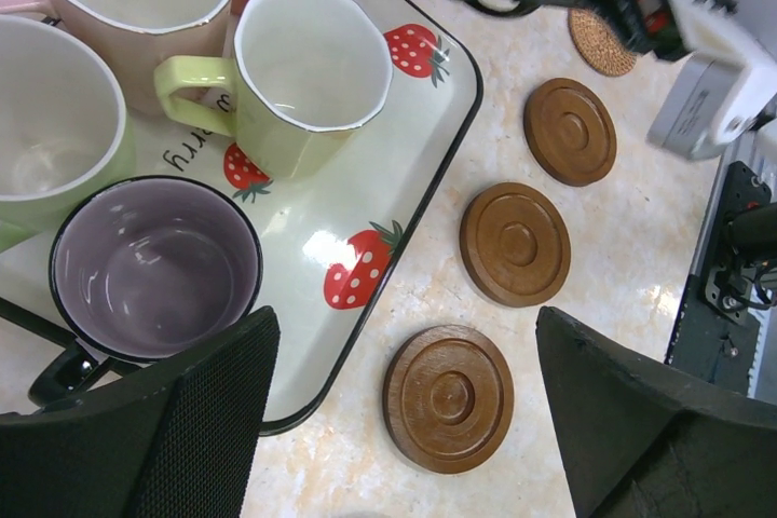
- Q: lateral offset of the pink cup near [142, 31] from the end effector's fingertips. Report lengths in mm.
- Around 118 millimetres to the left.
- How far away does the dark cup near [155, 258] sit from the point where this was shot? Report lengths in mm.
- Depth: 288 millimetres.
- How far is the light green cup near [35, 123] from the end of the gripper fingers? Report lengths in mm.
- Distance is 255 millimetres.
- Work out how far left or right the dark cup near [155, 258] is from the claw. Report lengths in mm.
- My estimate is 156 millimetres to the left.
